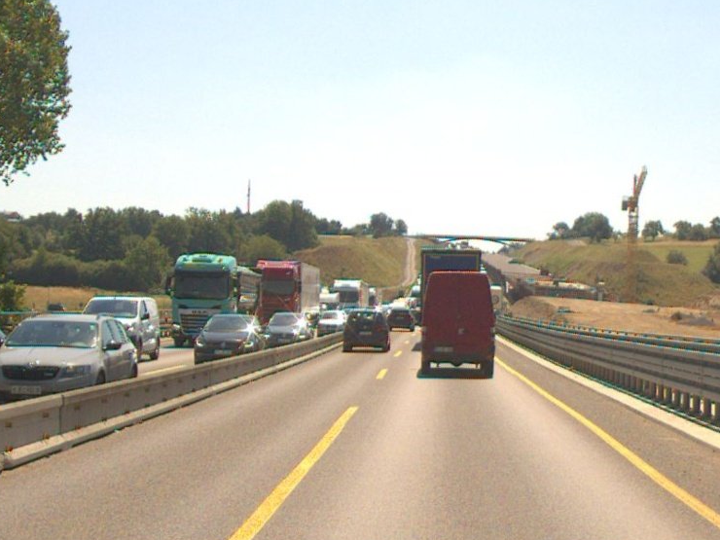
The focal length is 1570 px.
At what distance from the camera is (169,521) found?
11760mm

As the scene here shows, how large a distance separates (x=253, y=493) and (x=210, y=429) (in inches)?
287

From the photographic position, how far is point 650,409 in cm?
2547

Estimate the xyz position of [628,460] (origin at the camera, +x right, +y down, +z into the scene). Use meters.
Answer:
(2.97, 2.02, 17.23)

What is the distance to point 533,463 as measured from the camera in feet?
55.1

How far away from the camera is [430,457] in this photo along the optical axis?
17.3 m

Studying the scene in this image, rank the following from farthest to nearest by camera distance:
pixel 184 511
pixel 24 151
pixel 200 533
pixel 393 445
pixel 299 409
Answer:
pixel 24 151 > pixel 299 409 > pixel 393 445 > pixel 184 511 > pixel 200 533

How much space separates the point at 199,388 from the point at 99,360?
3.71 metres

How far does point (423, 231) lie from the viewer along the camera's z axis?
66.3 meters

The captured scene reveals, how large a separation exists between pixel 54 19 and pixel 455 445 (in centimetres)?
6383

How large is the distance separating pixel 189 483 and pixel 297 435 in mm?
5819

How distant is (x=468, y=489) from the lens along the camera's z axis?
1424cm

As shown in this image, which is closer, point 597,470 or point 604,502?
point 604,502

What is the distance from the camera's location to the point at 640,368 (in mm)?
30324

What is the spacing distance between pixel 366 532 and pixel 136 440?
8.37 m

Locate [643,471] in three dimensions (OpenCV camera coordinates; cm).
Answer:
(293, 198, 1603)

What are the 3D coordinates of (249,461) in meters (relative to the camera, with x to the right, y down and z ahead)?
(-1.17, 1.93, 16.70)

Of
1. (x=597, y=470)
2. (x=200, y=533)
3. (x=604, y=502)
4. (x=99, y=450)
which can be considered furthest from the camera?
(x=99, y=450)

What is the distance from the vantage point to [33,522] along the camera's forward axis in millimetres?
11713

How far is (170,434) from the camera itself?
2007 centimetres

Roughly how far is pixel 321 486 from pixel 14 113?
211ft

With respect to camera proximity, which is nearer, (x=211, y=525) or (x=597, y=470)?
(x=211, y=525)

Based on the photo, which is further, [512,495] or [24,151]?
[24,151]
